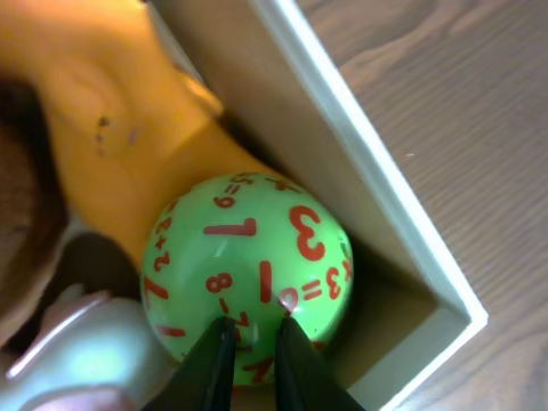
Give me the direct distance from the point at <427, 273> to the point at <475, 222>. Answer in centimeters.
14.0
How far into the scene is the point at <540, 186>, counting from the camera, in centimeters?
22.5
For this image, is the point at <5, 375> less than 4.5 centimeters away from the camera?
no
